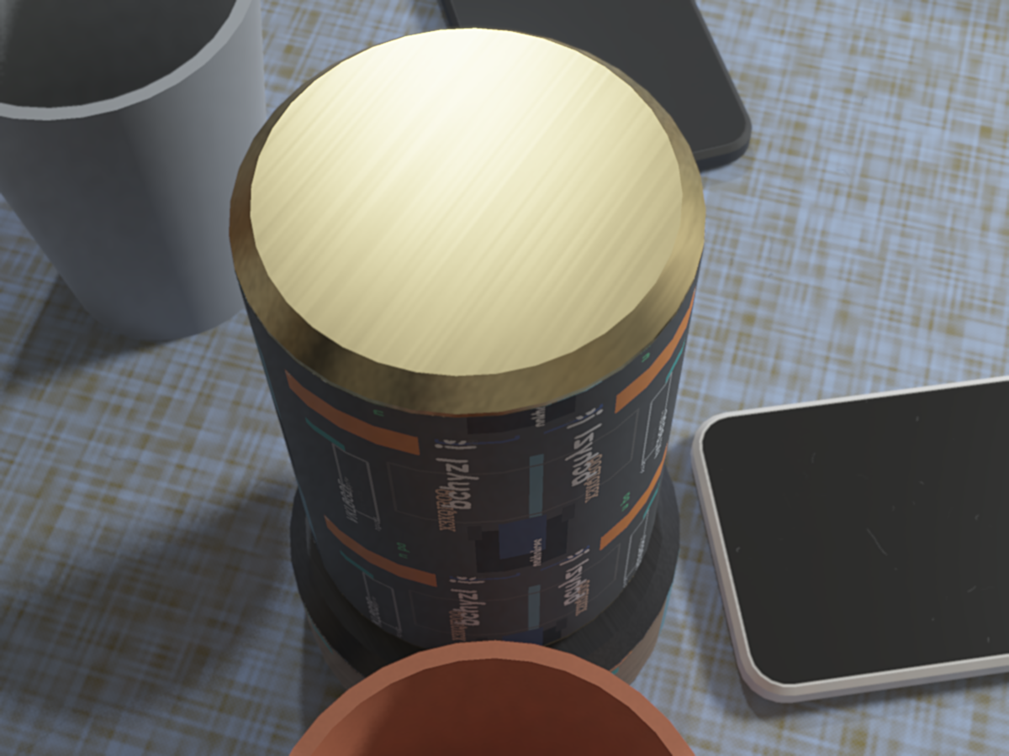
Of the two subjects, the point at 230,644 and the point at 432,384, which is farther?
the point at 230,644

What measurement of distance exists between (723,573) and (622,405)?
12.7cm

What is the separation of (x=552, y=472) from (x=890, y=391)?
6.31 inches

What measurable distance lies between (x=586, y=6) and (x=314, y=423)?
23.5 centimetres

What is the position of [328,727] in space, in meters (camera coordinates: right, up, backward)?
(-0.028, -0.056, -0.240)

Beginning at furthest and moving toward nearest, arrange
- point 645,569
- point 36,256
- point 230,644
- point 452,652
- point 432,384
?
1. point 36,256
2. point 230,644
3. point 645,569
4. point 452,652
5. point 432,384

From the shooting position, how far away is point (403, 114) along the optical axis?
237 millimetres

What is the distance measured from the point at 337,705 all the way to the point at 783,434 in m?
0.16

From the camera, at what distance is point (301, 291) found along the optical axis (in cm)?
22.0

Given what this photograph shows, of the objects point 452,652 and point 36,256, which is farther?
point 36,256

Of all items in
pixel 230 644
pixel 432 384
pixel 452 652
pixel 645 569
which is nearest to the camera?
pixel 432 384

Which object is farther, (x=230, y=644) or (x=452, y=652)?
(x=230, y=644)

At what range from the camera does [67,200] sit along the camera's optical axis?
0.32 metres

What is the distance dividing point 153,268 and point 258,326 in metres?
0.14

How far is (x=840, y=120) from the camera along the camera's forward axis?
42.1 cm

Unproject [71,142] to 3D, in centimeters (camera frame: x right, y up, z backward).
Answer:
(-8.7, 4.7, -30.1)

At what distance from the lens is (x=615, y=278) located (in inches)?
8.68

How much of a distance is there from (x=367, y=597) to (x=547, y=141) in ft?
0.35

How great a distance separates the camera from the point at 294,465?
0.893ft

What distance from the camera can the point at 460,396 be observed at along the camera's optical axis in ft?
0.70

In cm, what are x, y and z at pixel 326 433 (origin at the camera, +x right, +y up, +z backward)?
(-2.8, -0.9, -23.5)

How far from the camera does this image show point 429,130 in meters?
0.23

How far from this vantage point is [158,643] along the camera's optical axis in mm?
345
